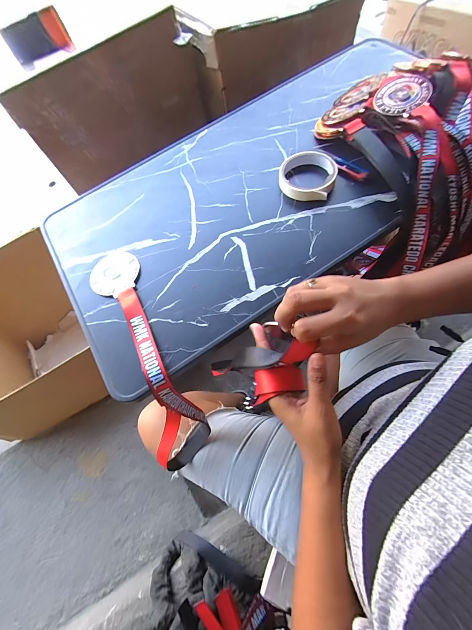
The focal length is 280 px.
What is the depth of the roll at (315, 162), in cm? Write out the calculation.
Endpoints: (278, 173), (338, 173)
Real size ≈ 9.6 cm
Apparent size = 338 − 278 = 60 px
Distance from the camera = focal length × real size ÷ apparent size = 280 × 9.6 ÷ 60 = 44.8 cm
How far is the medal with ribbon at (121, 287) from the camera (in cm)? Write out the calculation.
Endpoints: (109, 253), (190, 462)
Real size ≈ 33.1 cm
Apparent size = √((190 − 109)² + (462 − 253)²) = 224 px
Distance from the camera = focal length × real size ÷ apparent size = 280 × 33.1 ÷ 224 = 41.4 cm
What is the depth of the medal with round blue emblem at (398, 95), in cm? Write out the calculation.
Endpoints: (377, 112), (426, 78)
Real size ≈ 9.1 cm
Apparent size = √((426 − 377)² + (112 − 78)²) = 60 px
Distance from the camera = focal length × real size ÷ apparent size = 280 × 9.1 ÷ 60 = 42.5 cm
